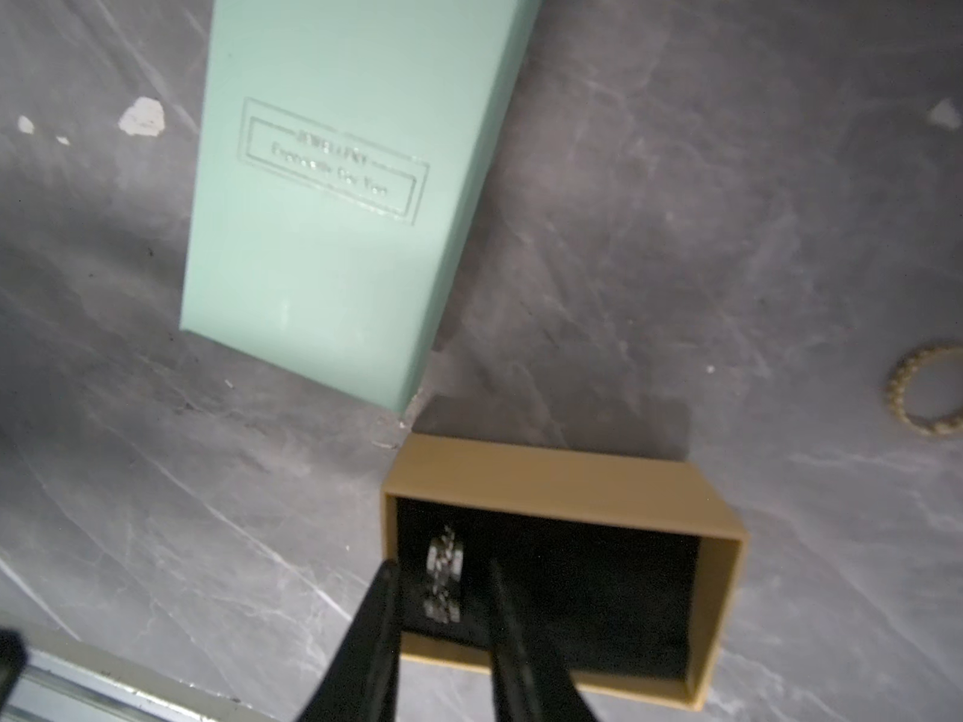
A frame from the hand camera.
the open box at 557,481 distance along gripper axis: 0.4 inches.
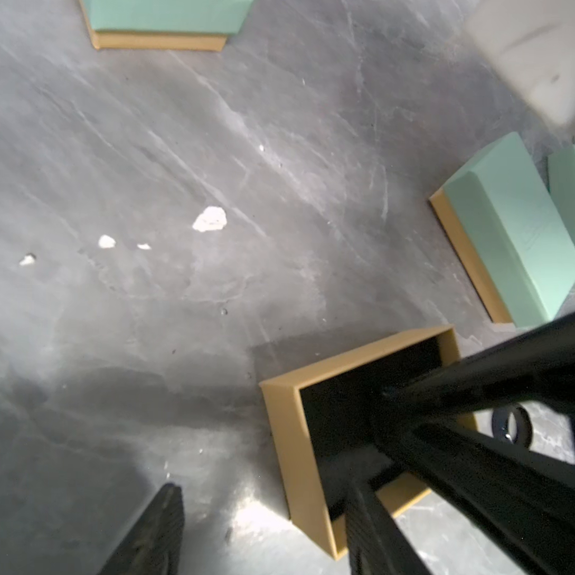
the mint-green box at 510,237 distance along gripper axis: 3.8 inches.
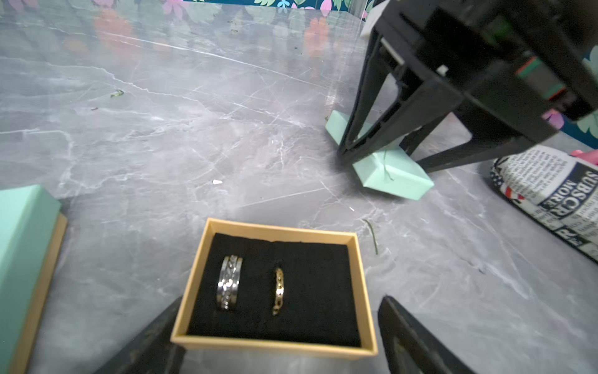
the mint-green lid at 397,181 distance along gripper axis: 2.6 inches.
